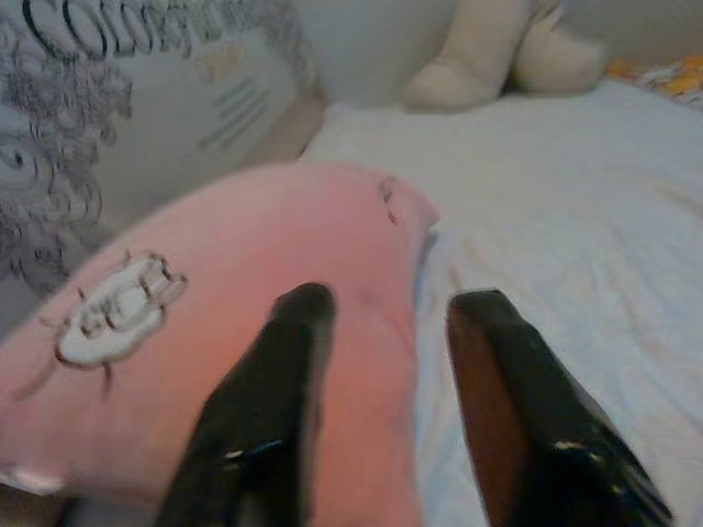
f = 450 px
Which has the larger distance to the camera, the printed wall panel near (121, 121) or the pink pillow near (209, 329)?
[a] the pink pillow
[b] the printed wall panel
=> b
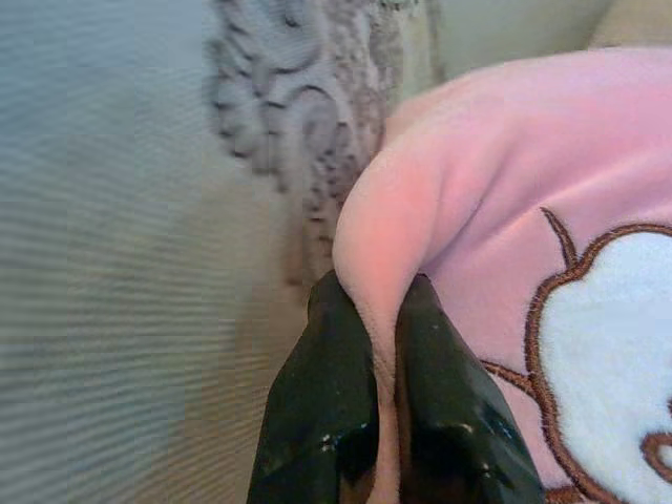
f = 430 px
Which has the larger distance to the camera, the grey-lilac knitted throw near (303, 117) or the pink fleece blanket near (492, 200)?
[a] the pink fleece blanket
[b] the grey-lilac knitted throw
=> b
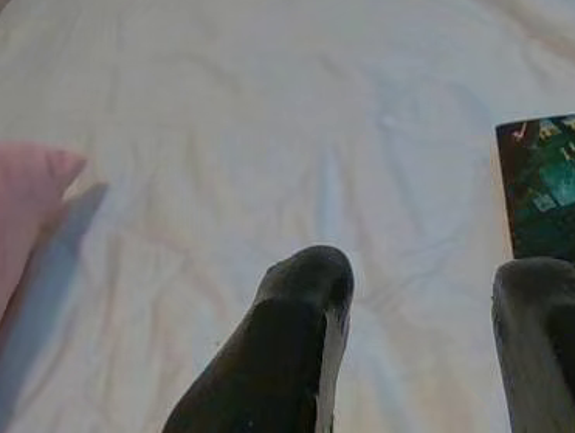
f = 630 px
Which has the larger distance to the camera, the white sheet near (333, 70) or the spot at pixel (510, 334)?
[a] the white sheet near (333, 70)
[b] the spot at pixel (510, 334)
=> a
